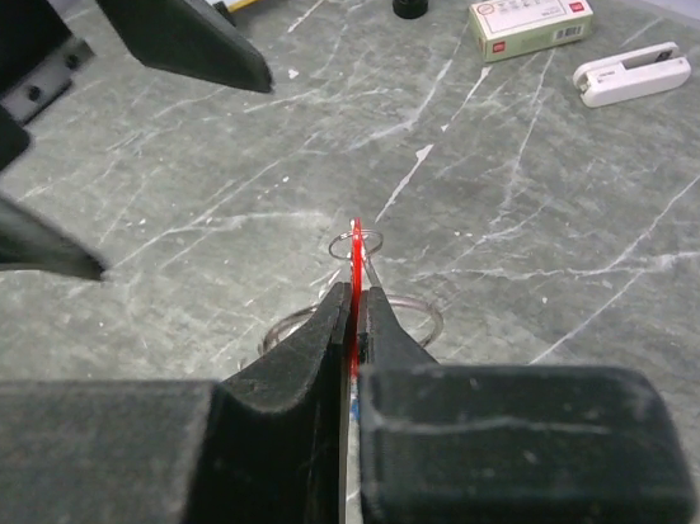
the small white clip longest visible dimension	10.1 centimetres
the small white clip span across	4.3 centimetres
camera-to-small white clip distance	47.1 centimetres
